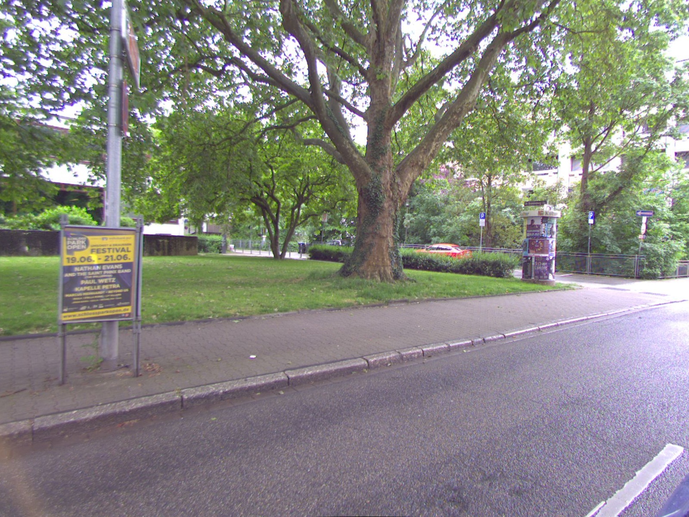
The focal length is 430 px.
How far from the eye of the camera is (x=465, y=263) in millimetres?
21351

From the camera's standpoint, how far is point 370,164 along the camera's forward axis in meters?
12.0

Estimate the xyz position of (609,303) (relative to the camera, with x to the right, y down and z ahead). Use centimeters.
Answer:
(745, 123, 1166)

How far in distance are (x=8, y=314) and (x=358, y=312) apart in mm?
5687

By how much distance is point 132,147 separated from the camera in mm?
14234

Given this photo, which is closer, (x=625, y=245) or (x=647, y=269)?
(x=647, y=269)

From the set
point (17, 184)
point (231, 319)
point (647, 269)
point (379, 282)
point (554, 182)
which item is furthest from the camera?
point (554, 182)

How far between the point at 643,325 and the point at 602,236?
1763 cm

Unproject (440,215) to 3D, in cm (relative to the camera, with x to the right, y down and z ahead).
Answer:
(744, -322, 3283)

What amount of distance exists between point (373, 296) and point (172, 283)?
217 inches

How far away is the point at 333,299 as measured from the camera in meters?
9.46

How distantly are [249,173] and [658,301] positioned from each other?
736 inches

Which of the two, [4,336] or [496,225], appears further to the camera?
[496,225]

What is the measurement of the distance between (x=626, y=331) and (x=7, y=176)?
17482mm

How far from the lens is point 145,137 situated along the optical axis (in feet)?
22.2

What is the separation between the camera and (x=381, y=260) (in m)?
12.2

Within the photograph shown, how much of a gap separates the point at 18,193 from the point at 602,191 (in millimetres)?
27726

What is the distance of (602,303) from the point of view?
11.7 metres

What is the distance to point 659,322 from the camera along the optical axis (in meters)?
9.16

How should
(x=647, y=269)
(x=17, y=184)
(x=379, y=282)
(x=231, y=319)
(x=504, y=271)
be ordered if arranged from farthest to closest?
(x=647, y=269), (x=504, y=271), (x=17, y=184), (x=379, y=282), (x=231, y=319)

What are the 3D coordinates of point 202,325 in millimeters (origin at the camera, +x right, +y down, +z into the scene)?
(-2285, 1034, 7020)

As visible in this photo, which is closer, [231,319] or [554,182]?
[231,319]

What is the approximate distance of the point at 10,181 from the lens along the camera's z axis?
1313 cm
